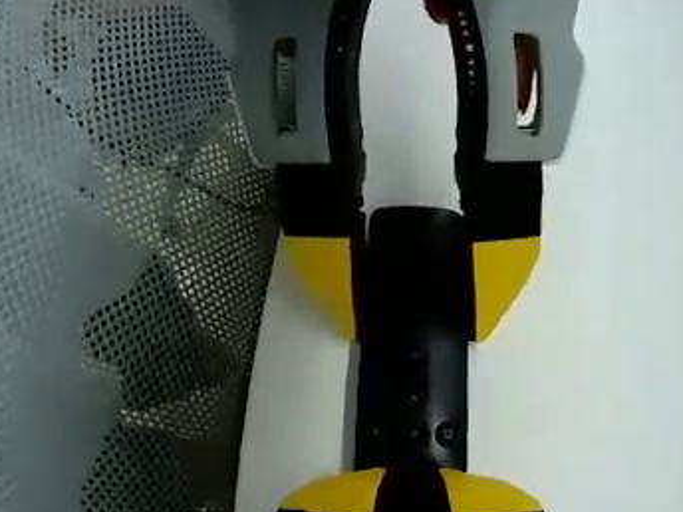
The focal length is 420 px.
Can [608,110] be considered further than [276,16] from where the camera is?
Yes

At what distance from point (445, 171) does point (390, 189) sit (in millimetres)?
27

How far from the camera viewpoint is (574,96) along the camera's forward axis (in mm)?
89

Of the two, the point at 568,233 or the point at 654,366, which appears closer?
the point at 654,366

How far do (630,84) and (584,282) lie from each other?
143 millimetres

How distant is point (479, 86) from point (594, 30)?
21.2 centimetres

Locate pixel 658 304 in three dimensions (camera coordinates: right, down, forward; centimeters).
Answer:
(13.1, 1.9, 13.7)

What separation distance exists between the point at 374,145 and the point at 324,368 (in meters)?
0.105

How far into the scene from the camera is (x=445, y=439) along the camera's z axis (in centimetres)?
12.2

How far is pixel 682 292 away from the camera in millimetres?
136

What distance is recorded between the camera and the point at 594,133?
0.178 m

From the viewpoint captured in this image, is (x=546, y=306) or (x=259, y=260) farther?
(x=259, y=260)

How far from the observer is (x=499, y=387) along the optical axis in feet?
0.453

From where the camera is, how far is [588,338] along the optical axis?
0.138 meters

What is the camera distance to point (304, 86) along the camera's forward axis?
0.101m

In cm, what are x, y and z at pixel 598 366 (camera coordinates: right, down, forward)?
(9.7, 4.2, 13.3)

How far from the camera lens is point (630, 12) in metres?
0.224

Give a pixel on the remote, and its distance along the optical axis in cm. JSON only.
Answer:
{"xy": [413, 342], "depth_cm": 13.7}
